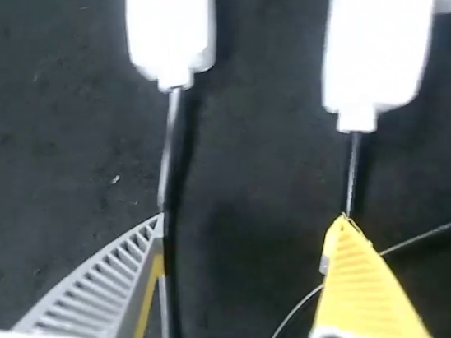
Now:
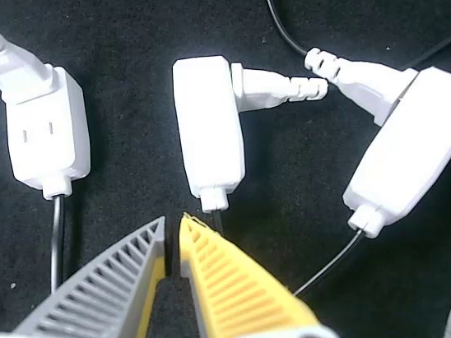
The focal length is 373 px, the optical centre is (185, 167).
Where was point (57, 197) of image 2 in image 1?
[175, 89]
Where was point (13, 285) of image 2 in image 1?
[117, 178]
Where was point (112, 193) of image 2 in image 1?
[237, 94]
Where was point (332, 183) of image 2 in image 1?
out of view
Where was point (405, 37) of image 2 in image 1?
out of view
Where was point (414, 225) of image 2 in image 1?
out of view
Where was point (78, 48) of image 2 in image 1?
out of view
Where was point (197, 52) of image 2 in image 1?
out of view
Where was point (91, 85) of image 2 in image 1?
out of view
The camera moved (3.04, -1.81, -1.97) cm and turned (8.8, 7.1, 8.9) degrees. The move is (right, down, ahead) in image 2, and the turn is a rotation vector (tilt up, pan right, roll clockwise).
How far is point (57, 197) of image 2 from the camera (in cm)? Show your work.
Same point in image 1: (175, 89)
Lens distortion: small
Without the rotation = (175, 89) rotated by (-8.8, -7.1, -8.9) degrees = (122, 153)
Disparity in x = 122 - 57 = 65 px
Pixels from centre = 122 - 185 = -63 px
Depth = (focal length × move right - pixels from centre × move ahead) / disparity = (373 × 3.04 - (-63) × (-1.97)) / 65 = (1133.92 - 124.11) / 65 = 1009.81 / 65 = 15.5 cm
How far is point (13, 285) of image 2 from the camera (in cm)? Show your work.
Same point in image 1: (117, 178)
Lens distortion: small
Without the rotation = (117, 178) rotated by (-8.8, -7.1, -8.9) degrees = (73, 252)
Disparity in x = 73 - 13 = 60 px
Pixels from centre = 73 - 185 = -112 px
Depth = (focal length × move right - pixels from centre × move ahead) / disparity = (373 × 3.04 - (-112) × (-1.97)) / 60 = (1133.92 - 220.64) / 60 = 913.28 / 60 = 15.2 cm
